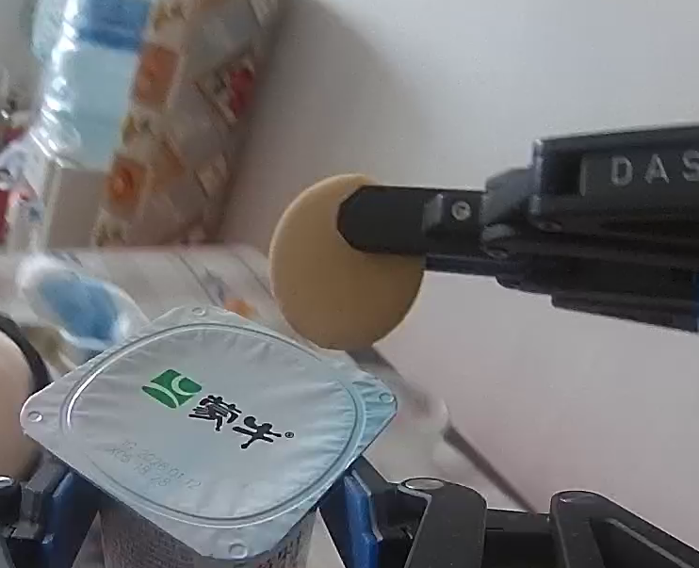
**In this picture, how far from the camera is the point at column 210, row 84? Give it in mm. No need to be exact. Answer in JSON.**
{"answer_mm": 1011}

**Say whether the point at column 33, row 64 is located less than 4000 millimeters from the camera that shot this. Answer in JSON.**
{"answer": true}

**What's the camera depth reading for the point at column 17, row 115? Give it in mm. No need to be exact. Answer in JSON.**
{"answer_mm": 2157}

**Where along the depth axis is the point at column 390, row 273, counting from the camera? Give it in mm. No need to be exact. Answer in JSON.**
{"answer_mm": 202}

**Let me know the depth of the point at column 100, row 271. Give it in mm. No need to be exact. Answer in JSON.**
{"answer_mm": 619}

**Measure the point at column 210, row 84 to the point at column 100, row 271, straight line. Give it in mm. No need to be exact. Answer in JSON.**
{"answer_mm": 486}

**Checking: how far is the point at column 575, row 437 from my camera right now? Give it in mm. No need to be exact. Answer in JSON.**
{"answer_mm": 675}

**What's the depth to the point at column 130, row 237? Give it in mm. No need to be exact. Answer in JSON.**
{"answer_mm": 1087}

